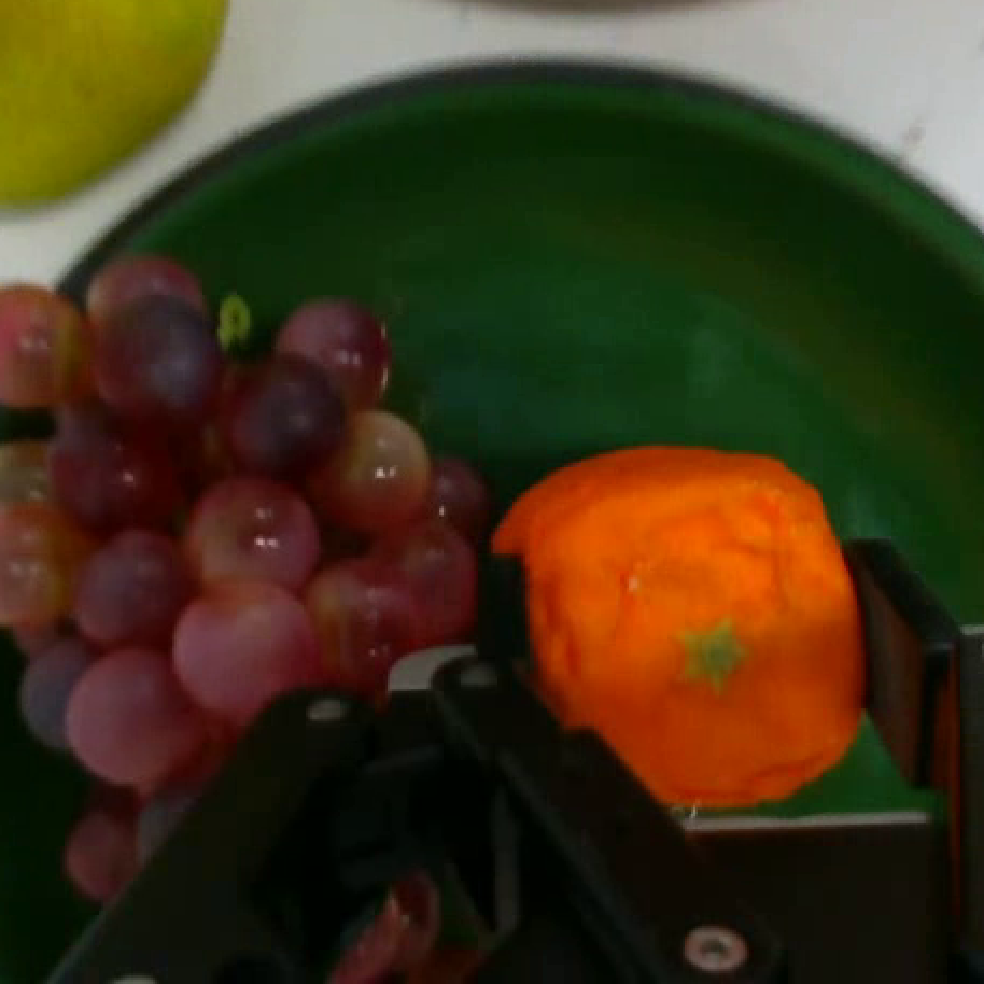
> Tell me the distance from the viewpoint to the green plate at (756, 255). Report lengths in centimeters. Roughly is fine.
23 centimeters
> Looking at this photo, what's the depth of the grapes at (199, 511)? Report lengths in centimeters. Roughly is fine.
20 centimeters
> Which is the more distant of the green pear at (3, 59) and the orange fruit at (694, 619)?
The green pear
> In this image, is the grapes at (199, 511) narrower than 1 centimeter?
No
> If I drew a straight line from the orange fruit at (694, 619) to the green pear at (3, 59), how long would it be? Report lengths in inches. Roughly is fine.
6 inches
